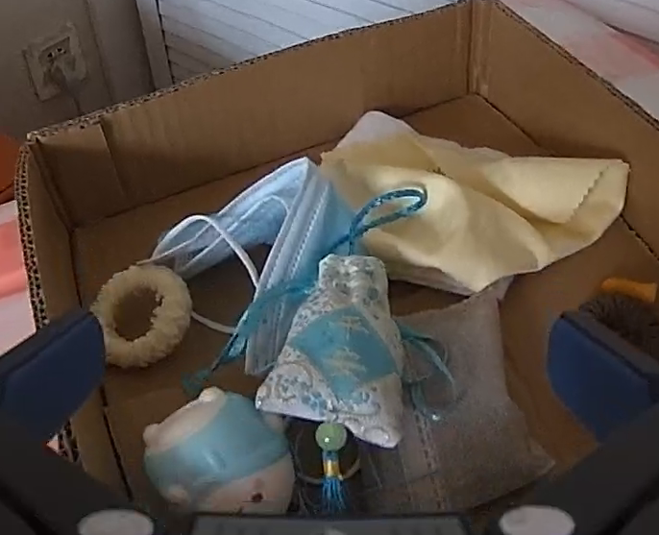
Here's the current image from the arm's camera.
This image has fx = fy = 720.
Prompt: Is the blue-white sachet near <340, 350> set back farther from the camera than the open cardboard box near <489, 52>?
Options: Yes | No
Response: No

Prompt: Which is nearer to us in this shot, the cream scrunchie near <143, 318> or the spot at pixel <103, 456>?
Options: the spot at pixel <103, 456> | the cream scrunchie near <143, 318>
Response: the spot at pixel <103, 456>

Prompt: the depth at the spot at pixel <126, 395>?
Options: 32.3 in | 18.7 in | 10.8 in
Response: 10.8 in

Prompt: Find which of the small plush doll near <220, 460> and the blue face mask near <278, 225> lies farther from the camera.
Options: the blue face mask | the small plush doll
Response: the blue face mask

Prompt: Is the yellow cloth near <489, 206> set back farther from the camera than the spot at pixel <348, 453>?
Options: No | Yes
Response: Yes

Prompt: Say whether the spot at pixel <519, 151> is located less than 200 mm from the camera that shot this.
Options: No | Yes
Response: No

